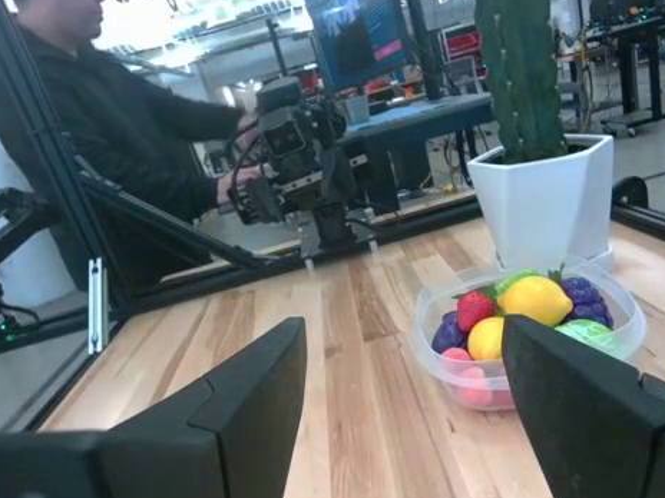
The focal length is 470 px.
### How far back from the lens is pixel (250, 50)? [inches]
181.4 in

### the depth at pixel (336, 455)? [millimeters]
348 mm

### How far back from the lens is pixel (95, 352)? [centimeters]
67.5 cm

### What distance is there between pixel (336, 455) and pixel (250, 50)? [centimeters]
481.0 cm

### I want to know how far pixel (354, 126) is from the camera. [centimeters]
123.2 cm

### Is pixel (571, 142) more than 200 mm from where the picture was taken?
yep

